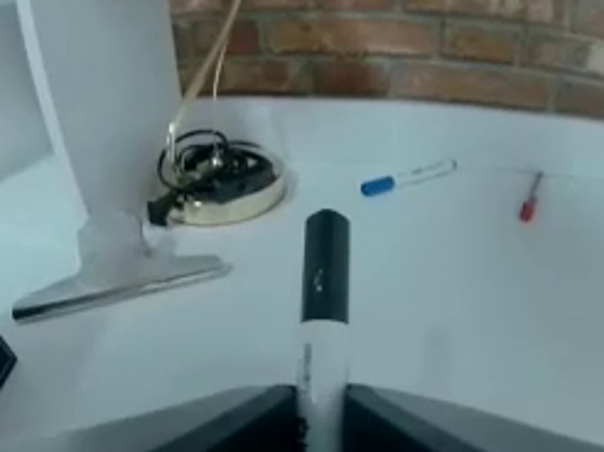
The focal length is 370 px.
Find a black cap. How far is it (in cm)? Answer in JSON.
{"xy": [327, 227], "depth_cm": 13.1}
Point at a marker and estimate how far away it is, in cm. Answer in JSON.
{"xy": [443, 165], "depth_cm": 47.1}
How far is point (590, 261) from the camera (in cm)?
31.9
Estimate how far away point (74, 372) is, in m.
0.21
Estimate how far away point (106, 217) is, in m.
0.29
